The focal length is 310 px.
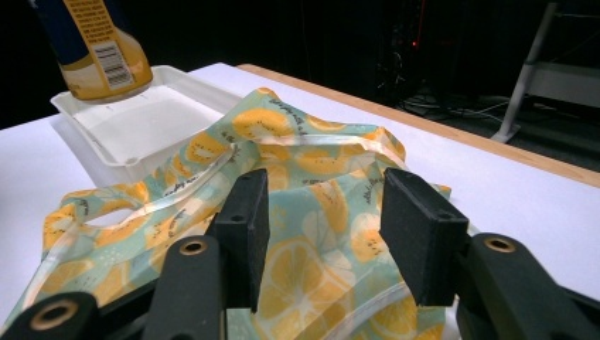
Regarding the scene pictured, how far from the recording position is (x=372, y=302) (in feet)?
0.491

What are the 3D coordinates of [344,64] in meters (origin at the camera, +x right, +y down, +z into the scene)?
(0.247, -0.578, 1.685)

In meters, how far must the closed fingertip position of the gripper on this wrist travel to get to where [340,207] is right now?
0.068

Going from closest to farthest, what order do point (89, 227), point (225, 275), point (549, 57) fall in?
point (225, 275) < point (89, 227) < point (549, 57)

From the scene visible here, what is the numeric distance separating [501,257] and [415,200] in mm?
23

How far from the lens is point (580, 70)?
128.2cm

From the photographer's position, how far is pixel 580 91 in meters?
1.304

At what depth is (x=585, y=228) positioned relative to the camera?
271 millimetres

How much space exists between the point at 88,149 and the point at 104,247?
0.301 metres

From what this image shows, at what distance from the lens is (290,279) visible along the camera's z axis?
0.480ft

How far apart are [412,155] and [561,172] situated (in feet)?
0.540

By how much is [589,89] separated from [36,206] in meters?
1.823

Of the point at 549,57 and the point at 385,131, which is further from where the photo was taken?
the point at 549,57

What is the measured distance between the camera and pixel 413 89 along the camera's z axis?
2.032 m

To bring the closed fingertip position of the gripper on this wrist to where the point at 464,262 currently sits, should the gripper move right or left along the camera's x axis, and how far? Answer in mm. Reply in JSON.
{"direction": "right", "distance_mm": 28}

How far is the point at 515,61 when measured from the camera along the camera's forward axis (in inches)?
66.14

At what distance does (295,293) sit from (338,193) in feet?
0.212

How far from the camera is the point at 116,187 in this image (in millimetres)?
290

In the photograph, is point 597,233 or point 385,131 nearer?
point 385,131

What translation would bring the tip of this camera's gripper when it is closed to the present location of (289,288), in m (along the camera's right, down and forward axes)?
(-0.014, 0.049, 0.033)

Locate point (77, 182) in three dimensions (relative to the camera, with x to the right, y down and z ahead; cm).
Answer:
(-27.9, 1.5, 38.3)

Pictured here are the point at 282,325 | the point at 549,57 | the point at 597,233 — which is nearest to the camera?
the point at 282,325

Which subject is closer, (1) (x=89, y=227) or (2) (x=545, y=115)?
(1) (x=89, y=227)

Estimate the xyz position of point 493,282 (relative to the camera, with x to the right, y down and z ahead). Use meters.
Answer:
(0.035, 0.020, 0.055)

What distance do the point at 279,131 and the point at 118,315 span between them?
0.570ft

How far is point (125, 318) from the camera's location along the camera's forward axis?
0.062 meters

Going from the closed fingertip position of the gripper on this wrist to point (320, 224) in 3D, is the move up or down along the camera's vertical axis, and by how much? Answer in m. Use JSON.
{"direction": "down", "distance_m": 0.022}
